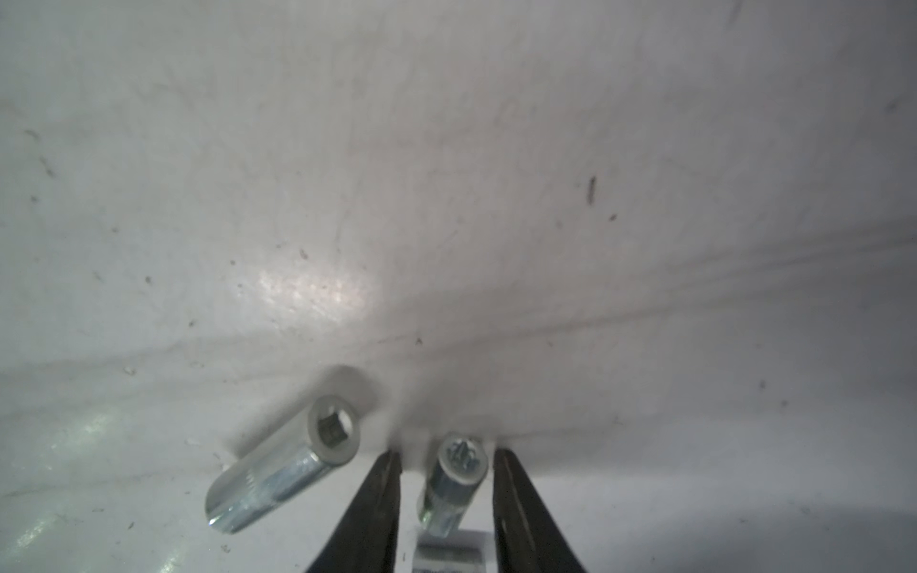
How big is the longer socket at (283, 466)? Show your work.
True size ≈ 4.9 cm
Endpoints: (208, 523), (356, 412)
Size in the image = √((356 − 208)² + (523 − 412)²) = 185 px
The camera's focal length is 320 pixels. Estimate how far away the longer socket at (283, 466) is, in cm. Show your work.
Depth = focal length × true size ÷ size in the image = 320 × 4.9 ÷ 185 = 8.5 cm
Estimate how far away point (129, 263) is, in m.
0.072
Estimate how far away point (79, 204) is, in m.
0.067
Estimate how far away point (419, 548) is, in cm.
11.5
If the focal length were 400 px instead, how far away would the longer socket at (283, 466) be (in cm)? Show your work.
Depth = focal length × true size ÷ size in the image = 400 × 4.9 ÷ 185 = 10.6 cm
